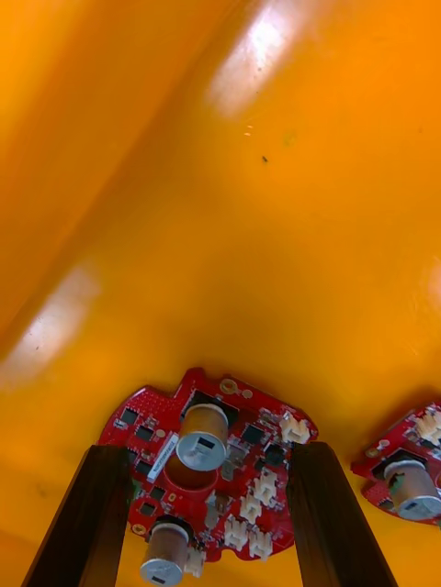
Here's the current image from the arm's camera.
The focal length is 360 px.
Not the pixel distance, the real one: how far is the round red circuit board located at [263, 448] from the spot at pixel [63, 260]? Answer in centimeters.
9.5 cm
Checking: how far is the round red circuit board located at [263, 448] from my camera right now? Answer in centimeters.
13.0 cm
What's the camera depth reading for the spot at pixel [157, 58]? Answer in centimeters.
9.2 cm
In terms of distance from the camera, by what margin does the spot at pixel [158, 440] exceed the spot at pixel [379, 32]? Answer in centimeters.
4.5 cm
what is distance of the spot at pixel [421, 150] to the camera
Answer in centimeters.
10.2 cm
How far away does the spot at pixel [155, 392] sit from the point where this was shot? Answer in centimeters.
12.9 cm
